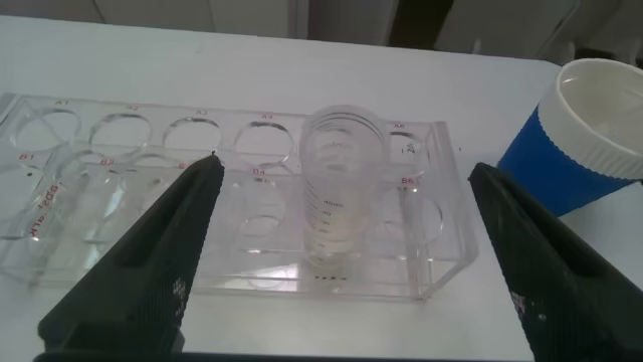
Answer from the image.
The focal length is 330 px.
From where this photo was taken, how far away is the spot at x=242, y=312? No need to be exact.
around 19 cm
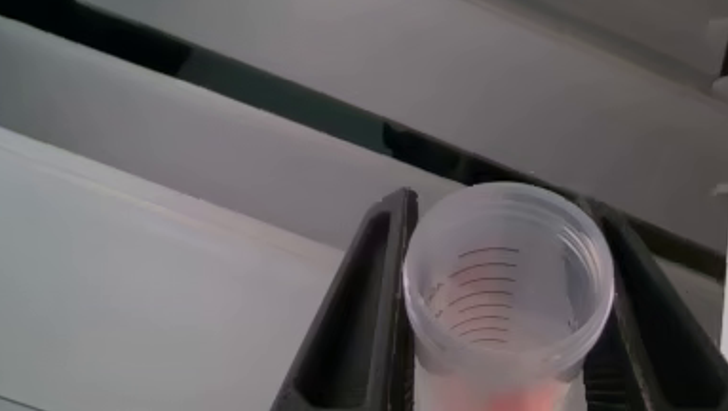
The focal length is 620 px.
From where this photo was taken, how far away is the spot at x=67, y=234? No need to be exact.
around 94 cm
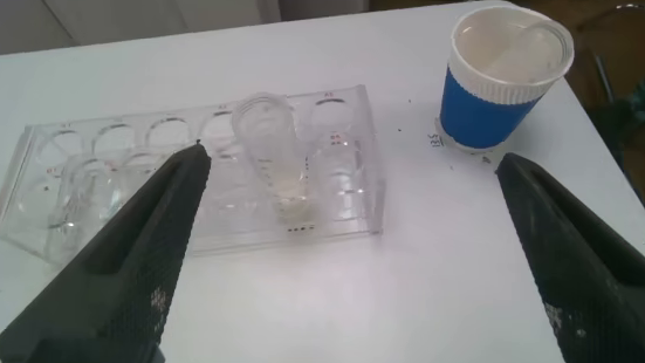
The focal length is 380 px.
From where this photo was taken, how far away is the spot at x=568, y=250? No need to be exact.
around 9 cm
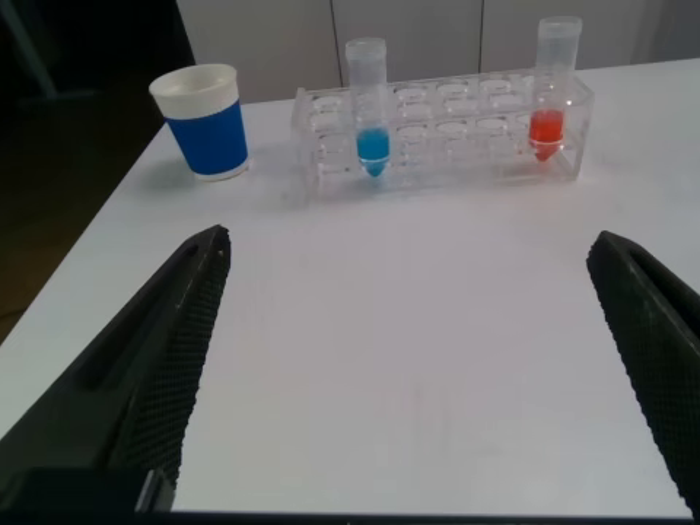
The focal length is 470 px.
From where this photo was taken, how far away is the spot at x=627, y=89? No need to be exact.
around 52 cm
